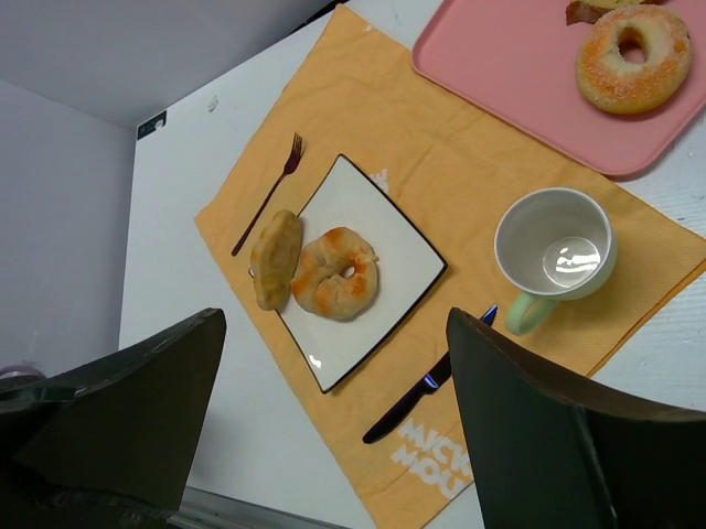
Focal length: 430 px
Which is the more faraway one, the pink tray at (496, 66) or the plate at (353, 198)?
the plate

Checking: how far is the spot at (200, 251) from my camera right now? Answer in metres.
about 0.734 m

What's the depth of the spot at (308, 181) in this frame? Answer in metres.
about 0.608 m

